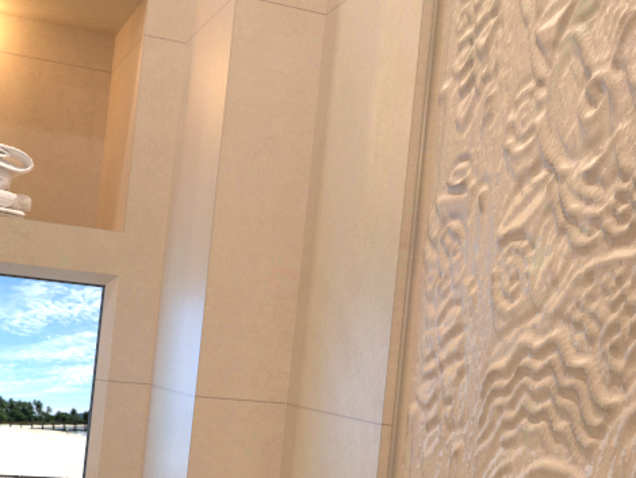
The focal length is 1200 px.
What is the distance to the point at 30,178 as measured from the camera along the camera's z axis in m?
2.59

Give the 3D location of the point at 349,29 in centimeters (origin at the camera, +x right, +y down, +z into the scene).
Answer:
(5, -32, 189)

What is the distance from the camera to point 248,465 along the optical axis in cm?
193

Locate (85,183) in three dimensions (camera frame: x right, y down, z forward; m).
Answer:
(-0.48, -0.11, 2.63)

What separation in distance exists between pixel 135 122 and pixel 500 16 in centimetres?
101

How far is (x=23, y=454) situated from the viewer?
7.23 feet

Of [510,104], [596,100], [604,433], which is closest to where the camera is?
[604,433]

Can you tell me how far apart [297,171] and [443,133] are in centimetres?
48

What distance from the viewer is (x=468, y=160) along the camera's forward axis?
4.84 feet

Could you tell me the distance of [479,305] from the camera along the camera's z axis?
138cm

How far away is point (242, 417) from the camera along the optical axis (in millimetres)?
1929

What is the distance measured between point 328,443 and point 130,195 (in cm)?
74

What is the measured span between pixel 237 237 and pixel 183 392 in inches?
10.7

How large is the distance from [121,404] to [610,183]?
4.32ft

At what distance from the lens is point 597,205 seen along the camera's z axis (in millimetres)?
1166

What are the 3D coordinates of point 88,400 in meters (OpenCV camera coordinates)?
(-0.42, 0.30, 2.25)

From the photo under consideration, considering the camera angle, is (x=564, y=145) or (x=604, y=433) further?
(x=564, y=145)

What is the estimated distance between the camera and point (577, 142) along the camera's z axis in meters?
1.22

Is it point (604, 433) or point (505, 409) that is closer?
point (604, 433)

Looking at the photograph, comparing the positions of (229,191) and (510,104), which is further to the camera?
(229,191)

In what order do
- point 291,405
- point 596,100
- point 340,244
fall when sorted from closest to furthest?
point 596,100
point 340,244
point 291,405

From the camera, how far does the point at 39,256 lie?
2217mm

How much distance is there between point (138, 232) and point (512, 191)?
1.08m
